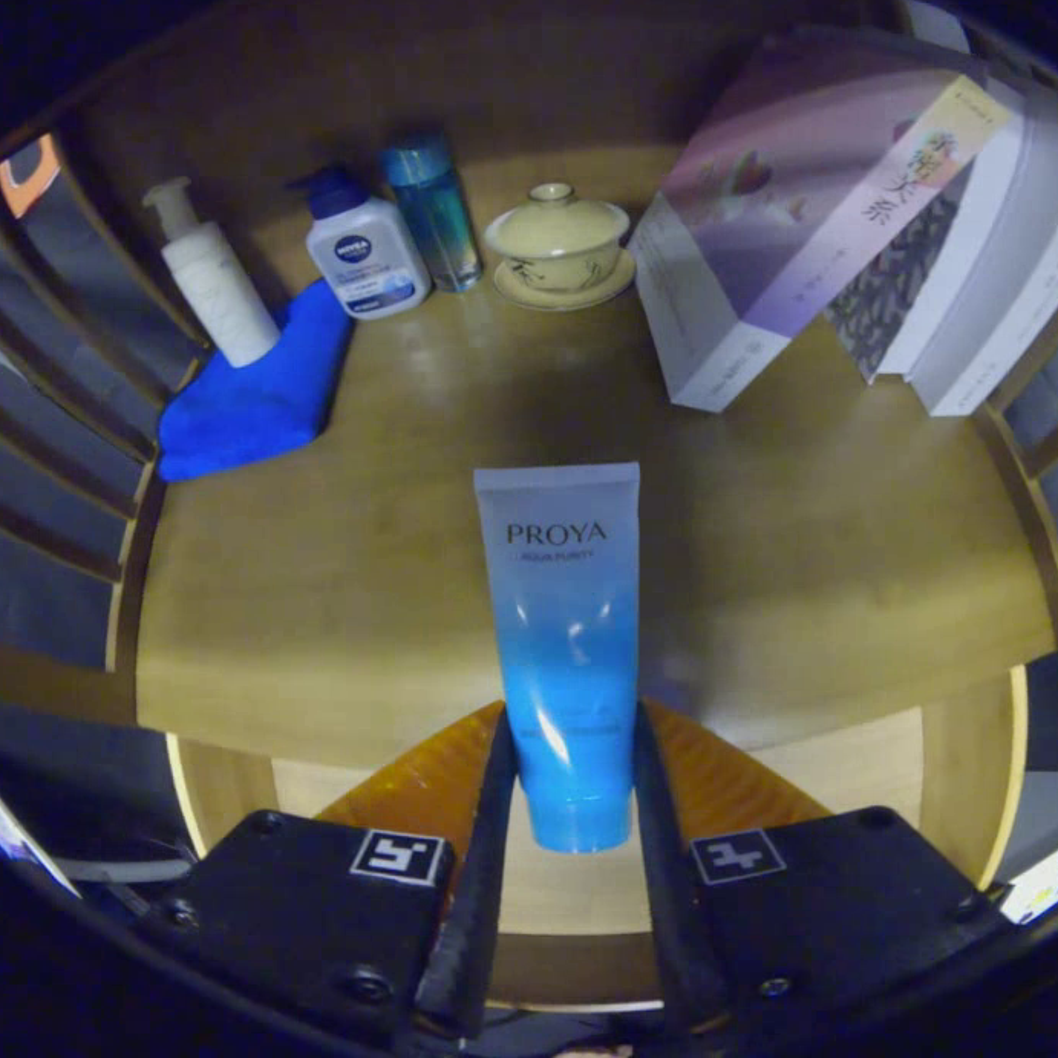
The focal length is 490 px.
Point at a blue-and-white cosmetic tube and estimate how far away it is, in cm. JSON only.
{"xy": [562, 631], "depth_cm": 11.0}
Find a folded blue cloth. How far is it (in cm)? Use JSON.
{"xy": [262, 392], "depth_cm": 25.3}
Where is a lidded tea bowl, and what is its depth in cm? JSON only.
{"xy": [558, 244], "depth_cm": 22.9}
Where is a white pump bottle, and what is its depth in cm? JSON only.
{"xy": [212, 279], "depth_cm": 21.5}
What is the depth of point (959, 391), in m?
0.199
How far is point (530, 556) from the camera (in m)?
0.109
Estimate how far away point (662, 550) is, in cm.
21.3
